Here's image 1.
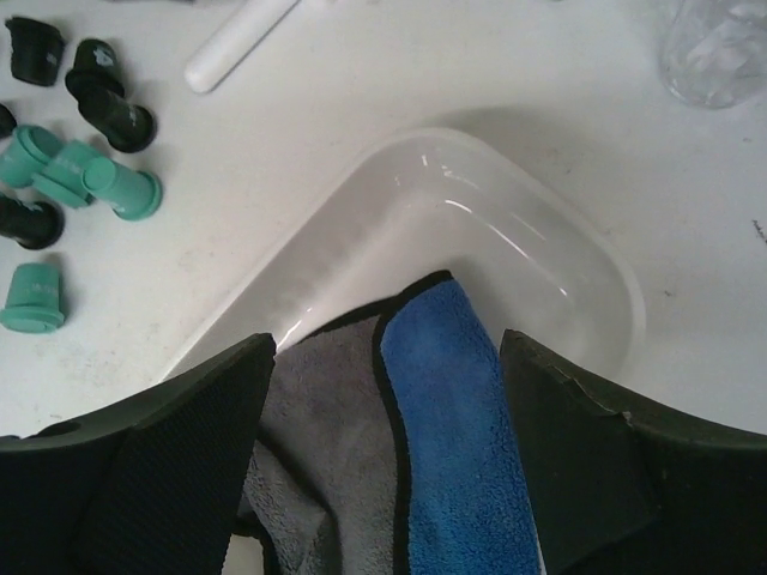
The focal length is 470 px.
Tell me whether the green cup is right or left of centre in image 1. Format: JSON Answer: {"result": "left"}
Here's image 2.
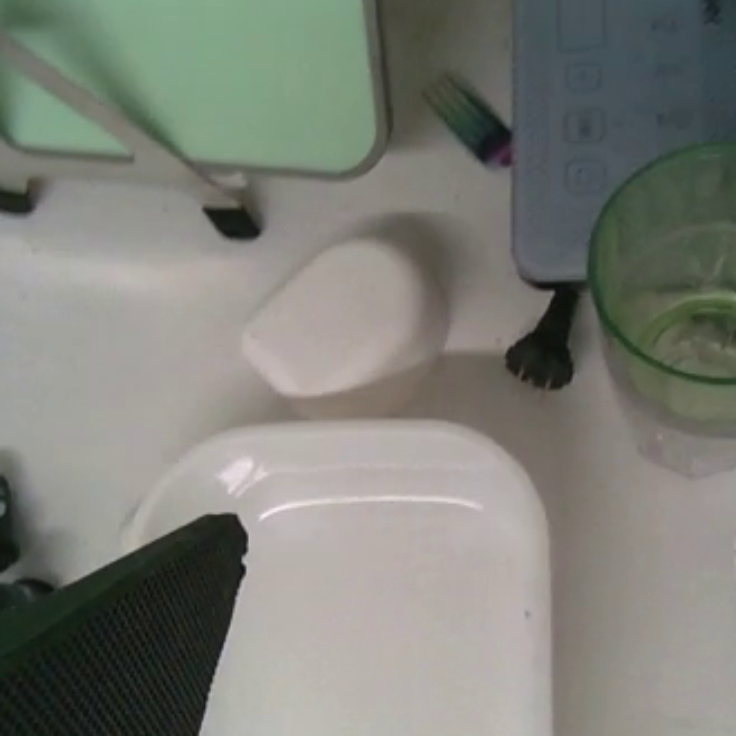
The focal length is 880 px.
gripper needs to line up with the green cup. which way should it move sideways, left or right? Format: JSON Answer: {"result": "right"}
